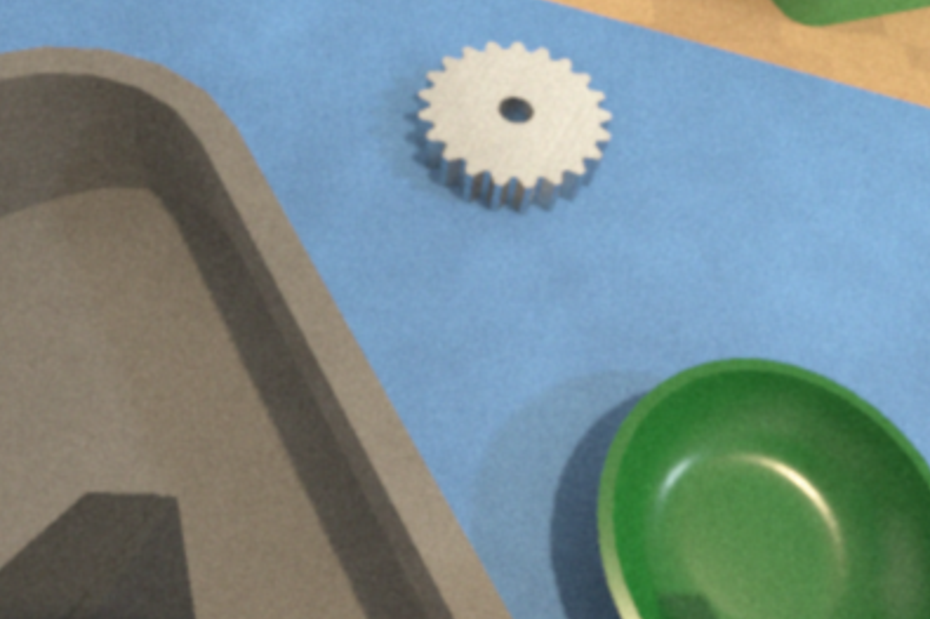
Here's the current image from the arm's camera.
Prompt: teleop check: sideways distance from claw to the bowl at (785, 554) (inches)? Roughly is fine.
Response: To line the gripper up with the bowl at (785, 554), it needs to move 2 in right.

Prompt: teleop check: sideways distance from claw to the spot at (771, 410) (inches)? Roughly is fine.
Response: To line the gripper up with the spot at (771, 410), it needs to move 2 in right.

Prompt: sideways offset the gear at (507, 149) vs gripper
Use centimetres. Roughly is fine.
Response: I need to move sideways to line up with the gear at (507, 149), and the move is 1 cm left.

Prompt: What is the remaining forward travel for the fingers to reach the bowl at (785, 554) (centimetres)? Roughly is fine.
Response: The approach-axis offset between the TCP and the bowl at (785, 554) is 6 cm.

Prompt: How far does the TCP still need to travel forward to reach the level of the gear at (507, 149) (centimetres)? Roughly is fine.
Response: The forward offset of the gear at (507, 149) from the gripper's fingertips along the approach axis is 13 cm.

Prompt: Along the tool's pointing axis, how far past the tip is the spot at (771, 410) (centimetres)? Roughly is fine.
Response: The remaining forward travel before the fingers are even with the spot at (771, 410) is 8 cm.

